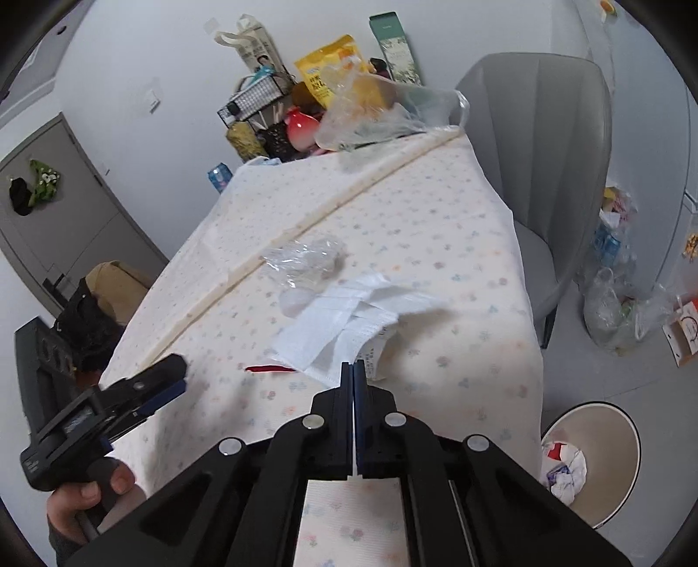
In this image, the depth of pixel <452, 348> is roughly 17 centimetres.
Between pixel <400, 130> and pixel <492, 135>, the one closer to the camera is pixel <400, 130>.
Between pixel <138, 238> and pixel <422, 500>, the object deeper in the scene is pixel <138, 238>.
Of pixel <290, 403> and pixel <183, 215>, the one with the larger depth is pixel <183, 215>.
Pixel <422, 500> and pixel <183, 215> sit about 169 centimetres from each other.
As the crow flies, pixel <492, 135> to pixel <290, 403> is 73 centimetres.
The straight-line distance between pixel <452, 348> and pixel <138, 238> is 210 centimetres.
